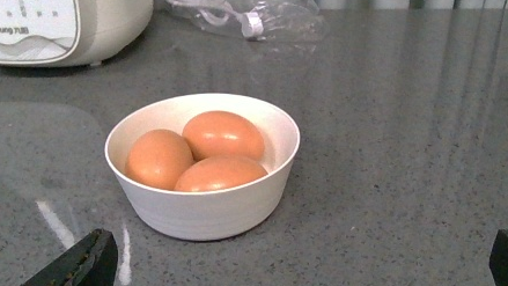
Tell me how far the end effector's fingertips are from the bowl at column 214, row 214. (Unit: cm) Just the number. 15.5
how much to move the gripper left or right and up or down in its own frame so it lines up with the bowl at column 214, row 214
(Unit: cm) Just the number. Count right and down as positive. -3.2, 9.2
